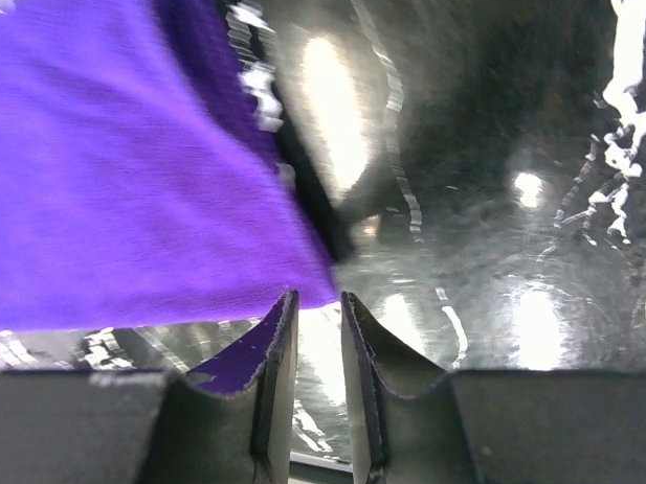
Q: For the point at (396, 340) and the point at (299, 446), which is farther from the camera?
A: The point at (299, 446)
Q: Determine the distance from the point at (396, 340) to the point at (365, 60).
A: Around 8.1cm
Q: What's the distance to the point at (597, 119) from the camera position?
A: Around 10.8cm
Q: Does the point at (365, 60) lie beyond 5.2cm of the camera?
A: Yes
